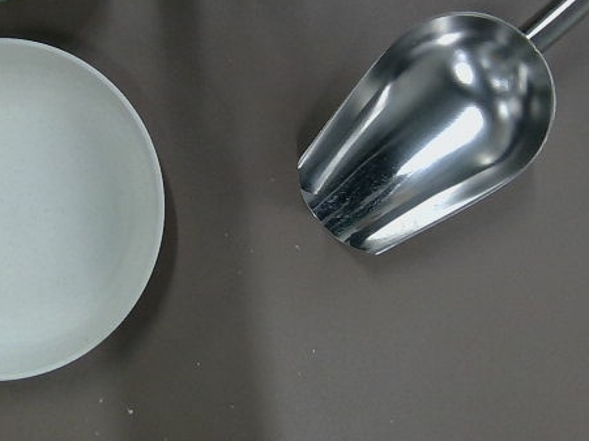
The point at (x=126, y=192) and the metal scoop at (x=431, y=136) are 18.3 centimetres apart.
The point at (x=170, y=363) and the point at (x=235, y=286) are 6.2 centimetres apart.
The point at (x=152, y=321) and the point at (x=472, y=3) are 27.1 centimetres apart.
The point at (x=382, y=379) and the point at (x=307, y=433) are 5.5 centimetres apart.
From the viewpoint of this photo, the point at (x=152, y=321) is 37.0 centimetres away.
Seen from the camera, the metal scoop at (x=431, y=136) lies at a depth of 33.4 centimetres.
